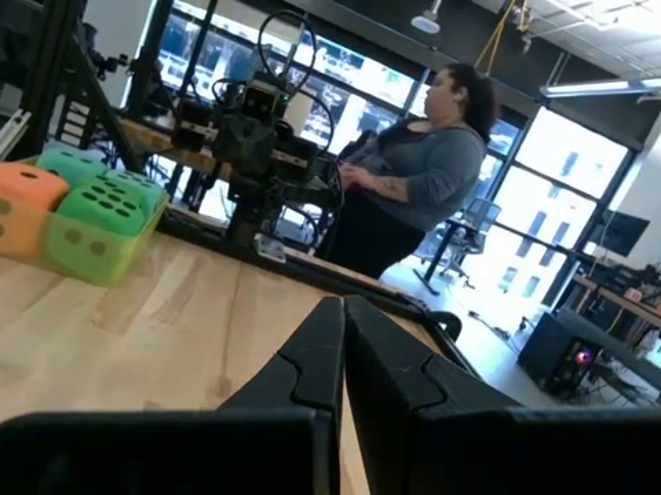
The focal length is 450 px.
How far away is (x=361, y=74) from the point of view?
4761mm

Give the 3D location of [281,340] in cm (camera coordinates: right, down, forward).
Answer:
(-6.0, 11.4, 54.6)

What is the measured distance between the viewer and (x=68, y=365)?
1.148 ft

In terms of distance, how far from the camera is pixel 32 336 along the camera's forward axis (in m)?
0.362

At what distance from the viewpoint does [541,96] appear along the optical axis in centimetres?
487.1

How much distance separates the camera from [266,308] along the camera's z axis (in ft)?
2.012

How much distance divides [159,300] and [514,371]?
3448 mm

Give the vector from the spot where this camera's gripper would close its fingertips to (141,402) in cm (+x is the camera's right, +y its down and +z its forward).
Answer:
(-15.6, 10.5, 23.8)

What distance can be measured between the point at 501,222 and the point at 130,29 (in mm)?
4192

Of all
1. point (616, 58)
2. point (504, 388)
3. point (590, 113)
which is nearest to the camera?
point (504, 388)

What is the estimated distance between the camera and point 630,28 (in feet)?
13.421

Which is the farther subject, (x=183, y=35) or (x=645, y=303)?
(x=183, y=35)

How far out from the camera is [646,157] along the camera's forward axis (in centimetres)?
497.1

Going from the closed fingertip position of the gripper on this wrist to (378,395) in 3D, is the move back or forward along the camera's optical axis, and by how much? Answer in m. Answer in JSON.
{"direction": "back", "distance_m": 0.034}

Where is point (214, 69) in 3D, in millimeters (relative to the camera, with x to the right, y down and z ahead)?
(-1174, -1793, 4430)

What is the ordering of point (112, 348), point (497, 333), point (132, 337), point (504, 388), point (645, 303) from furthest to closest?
point (497, 333)
point (645, 303)
point (504, 388)
point (132, 337)
point (112, 348)

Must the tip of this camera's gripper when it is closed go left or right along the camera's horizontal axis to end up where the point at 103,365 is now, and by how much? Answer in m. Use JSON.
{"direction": "left", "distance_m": 0.197}

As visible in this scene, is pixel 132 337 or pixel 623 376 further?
pixel 623 376

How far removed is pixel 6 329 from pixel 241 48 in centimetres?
459.8

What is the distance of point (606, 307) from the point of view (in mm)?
3614

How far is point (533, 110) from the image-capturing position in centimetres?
489.9

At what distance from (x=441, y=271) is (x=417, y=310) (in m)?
4.385

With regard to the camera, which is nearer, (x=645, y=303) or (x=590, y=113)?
(x=645, y=303)

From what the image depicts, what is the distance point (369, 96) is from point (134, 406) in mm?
4826

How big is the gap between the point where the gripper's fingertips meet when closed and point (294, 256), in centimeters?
72.4

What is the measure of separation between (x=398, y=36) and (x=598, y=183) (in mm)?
2753

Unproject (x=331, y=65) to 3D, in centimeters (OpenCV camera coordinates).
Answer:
(0.1, -193.0, 472.7)
